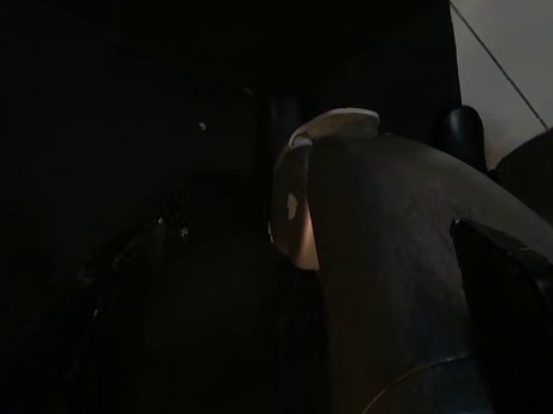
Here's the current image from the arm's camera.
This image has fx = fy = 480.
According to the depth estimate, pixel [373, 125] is 14.4 inches from the camera.
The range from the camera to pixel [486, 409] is 3.7 inches.
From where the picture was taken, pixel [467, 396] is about 3.8 inches away.
